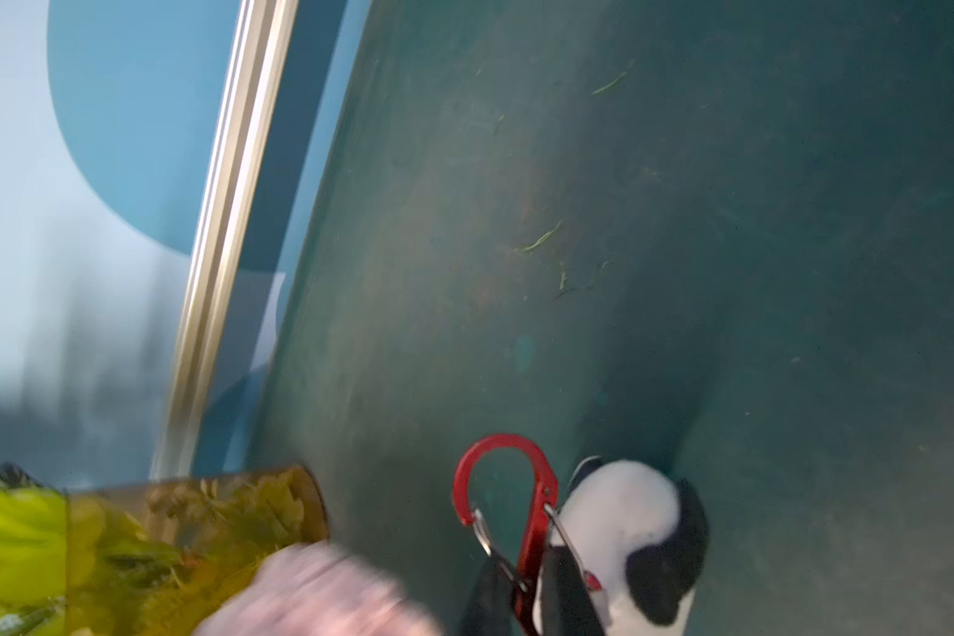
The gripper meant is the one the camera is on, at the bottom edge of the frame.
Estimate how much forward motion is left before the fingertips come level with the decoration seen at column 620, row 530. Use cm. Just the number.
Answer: 6
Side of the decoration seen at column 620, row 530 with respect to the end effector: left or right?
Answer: right
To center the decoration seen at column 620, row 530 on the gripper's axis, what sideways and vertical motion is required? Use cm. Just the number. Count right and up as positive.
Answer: [4, -5]
